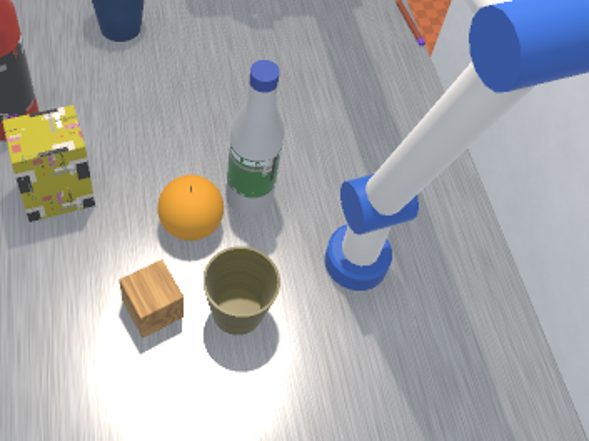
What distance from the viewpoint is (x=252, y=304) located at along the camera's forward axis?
899 mm

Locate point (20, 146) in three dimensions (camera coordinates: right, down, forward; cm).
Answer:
(-29.8, -8.0, 83.3)

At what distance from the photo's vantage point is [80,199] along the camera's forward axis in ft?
3.028

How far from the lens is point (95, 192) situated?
956 millimetres

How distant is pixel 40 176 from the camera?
857mm

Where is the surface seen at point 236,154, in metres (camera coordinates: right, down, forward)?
(-0.067, -0.074, 0.873)

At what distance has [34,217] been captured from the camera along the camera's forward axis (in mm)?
919

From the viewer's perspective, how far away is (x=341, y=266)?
2.963ft

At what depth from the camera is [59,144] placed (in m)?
0.840

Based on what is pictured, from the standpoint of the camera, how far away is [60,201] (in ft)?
2.988

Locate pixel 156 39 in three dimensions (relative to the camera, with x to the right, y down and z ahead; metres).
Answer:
(-0.201, -0.261, 1.101)

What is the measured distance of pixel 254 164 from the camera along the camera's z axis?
87.3 centimetres
